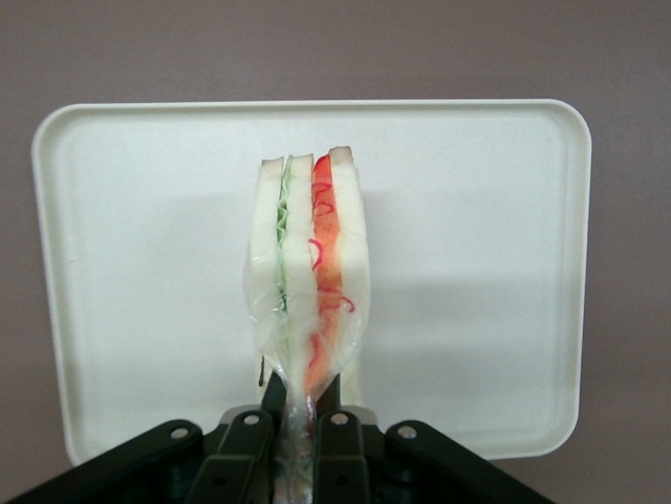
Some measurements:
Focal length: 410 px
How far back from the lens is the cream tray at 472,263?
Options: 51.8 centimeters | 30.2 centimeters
30.2 centimeters

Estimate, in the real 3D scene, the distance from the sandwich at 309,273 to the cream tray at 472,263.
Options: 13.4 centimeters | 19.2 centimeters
19.2 centimeters

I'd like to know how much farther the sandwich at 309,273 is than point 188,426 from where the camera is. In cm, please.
3.2 centimeters

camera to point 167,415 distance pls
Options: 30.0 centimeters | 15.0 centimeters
30.0 centimeters

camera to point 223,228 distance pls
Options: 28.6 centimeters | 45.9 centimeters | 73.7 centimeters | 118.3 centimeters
28.6 centimeters

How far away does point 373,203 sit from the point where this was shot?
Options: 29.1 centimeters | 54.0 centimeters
29.1 centimeters

